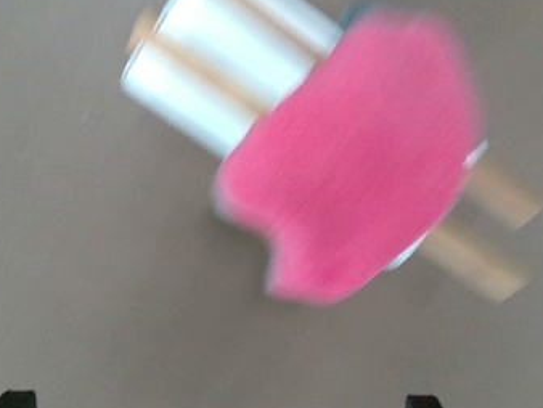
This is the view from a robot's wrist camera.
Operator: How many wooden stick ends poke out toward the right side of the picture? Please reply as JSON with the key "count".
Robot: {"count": 2}
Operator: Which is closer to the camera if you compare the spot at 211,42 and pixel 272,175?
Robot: pixel 272,175
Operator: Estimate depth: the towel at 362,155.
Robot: 278 millimetres
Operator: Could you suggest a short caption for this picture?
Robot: A blurry pink piece over wooden sticks
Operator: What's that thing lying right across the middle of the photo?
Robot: A pink, soft-looking cloth-like piece
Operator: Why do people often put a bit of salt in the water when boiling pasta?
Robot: To season the pasta
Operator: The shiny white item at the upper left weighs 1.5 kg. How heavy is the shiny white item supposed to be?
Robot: The shiny white item weighs 1.5 kg.
